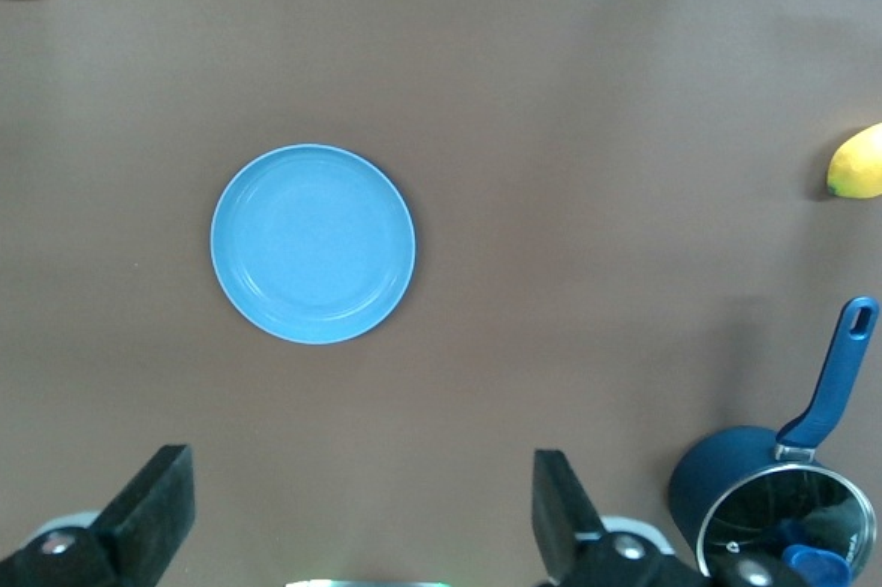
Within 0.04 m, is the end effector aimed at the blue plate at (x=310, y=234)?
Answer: No.
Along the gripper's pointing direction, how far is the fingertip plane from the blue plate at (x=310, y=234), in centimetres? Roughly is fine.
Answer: That'd be 43 cm.
